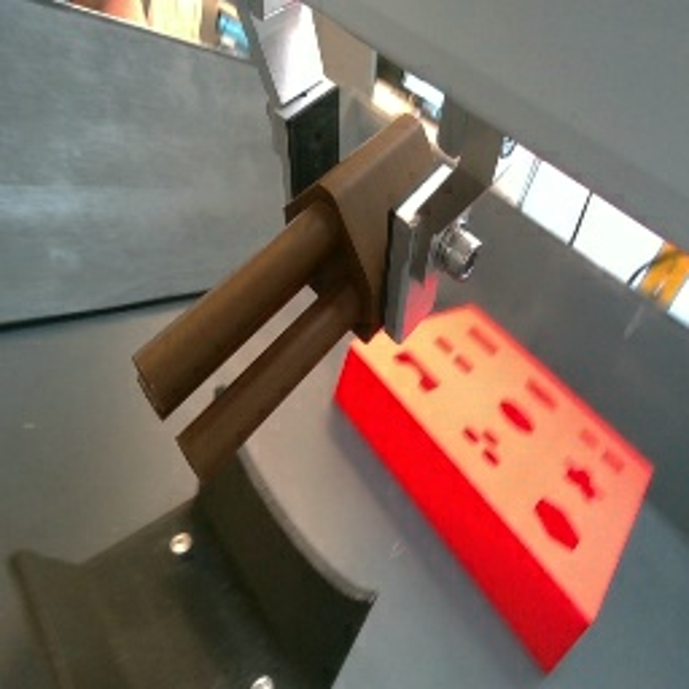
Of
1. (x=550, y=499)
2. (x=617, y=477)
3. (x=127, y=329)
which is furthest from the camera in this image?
(x=617, y=477)

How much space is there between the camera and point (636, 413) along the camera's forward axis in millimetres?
473

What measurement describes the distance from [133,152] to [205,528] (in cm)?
27.9

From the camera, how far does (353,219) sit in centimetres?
11.5

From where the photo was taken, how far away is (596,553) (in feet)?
0.99

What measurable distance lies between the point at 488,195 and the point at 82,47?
473 millimetres

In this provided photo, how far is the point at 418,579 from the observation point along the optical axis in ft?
0.97

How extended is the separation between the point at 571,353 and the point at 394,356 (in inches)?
10.47

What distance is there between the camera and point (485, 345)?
46.9 cm

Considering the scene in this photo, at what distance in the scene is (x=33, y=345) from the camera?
30.9cm

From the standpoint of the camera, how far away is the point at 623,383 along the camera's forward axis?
0.48m

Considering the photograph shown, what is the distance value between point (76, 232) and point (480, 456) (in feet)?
1.16

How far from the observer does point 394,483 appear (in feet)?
1.15

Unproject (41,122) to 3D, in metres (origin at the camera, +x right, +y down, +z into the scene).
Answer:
(-0.240, -0.135, 0.338)

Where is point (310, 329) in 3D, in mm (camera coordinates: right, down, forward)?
(-7, -3, 118)

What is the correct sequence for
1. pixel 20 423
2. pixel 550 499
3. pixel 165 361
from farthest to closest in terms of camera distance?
1. pixel 550 499
2. pixel 20 423
3. pixel 165 361

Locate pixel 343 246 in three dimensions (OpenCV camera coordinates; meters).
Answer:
(0.002, -0.021, 0.118)

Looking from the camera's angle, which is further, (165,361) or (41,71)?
(41,71)

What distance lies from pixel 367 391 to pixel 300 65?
256 mm

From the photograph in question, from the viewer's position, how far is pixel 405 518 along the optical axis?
329mm

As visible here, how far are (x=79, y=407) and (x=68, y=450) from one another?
31 mm

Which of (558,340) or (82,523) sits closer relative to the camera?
(82,523)

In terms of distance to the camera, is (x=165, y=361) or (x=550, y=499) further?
(x=550, y=499)
